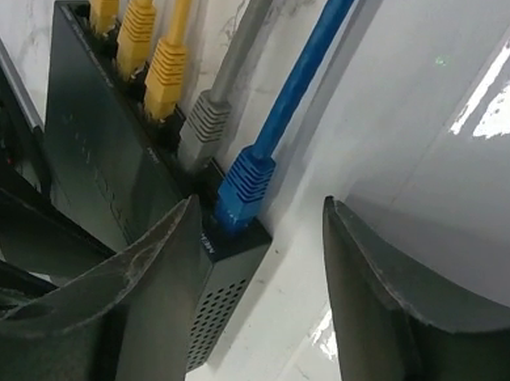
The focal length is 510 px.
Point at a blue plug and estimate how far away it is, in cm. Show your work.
Pixel: (244, 190)
Opposite edges: (225, 179), (262, 198)
Apparent size = √((262 − 225)² + (198 − 179)²) = 42 px
True size ≈ 1.4 cm
Depth = focal length × true size ÷ apparent size = 510 × 1.4 ÷ 42 = 17.0 cm
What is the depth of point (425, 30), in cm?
11.8
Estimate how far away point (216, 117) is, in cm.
17.1
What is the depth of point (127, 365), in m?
0.069
